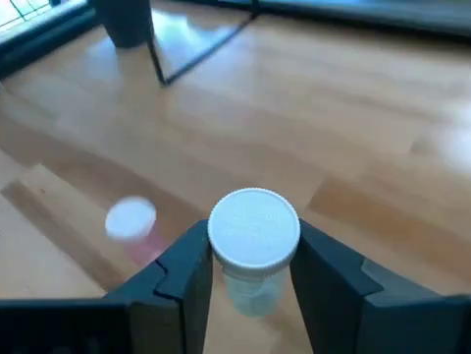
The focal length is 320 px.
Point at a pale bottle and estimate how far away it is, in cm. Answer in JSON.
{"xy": [253, 246], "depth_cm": 8.7}
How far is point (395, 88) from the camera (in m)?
0.317
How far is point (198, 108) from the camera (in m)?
0.339
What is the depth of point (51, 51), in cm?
49.4
